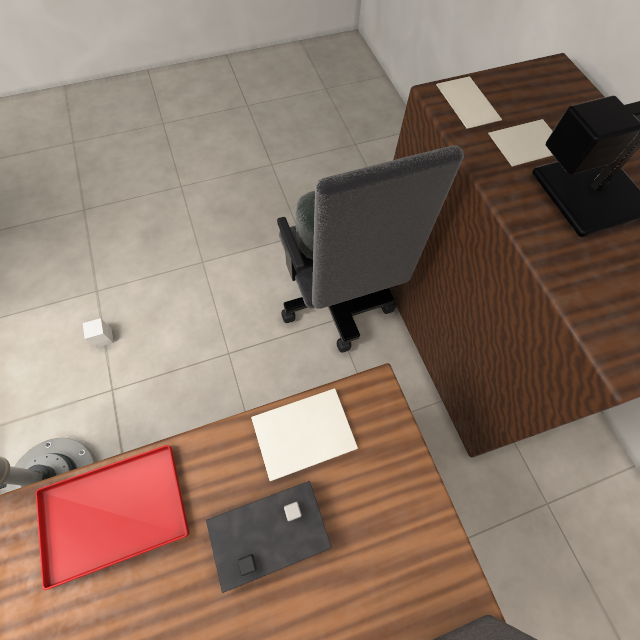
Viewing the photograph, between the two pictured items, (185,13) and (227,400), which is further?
(185,13)

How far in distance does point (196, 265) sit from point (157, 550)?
1.616 metres

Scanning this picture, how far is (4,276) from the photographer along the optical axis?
237.4 centimetres

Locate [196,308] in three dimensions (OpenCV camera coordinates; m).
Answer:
(-0.682, -0.063, 2.324)

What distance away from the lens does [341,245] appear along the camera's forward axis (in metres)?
1.403

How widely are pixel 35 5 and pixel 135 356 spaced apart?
231.5cm

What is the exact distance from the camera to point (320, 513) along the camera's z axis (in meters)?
1.162

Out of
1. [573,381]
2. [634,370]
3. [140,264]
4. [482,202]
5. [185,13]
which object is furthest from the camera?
[185,13]

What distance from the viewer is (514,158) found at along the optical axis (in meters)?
1.390

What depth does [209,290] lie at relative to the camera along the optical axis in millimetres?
2375

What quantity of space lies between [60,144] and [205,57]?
1267 mm

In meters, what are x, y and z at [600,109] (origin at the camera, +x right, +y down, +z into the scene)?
(0.670, -0.503, 1.006)

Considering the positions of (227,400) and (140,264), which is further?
(140,264)

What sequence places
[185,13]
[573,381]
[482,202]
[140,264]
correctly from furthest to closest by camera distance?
[185,13], [140,264], [482,202], [573,381]

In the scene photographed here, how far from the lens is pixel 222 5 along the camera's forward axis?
9.700 feet

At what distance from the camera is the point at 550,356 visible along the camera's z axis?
124.7 centimetres

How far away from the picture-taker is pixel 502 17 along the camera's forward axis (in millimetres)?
1995

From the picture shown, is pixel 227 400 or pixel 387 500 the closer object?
pixel 387 500

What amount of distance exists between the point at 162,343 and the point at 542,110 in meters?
1.984

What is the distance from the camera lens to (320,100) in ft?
10.062

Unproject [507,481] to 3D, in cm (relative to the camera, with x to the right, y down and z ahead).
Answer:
(88.5, 76.2, 198.9)

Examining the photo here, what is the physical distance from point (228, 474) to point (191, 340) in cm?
112.9

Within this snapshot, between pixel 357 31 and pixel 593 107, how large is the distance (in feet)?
10.041
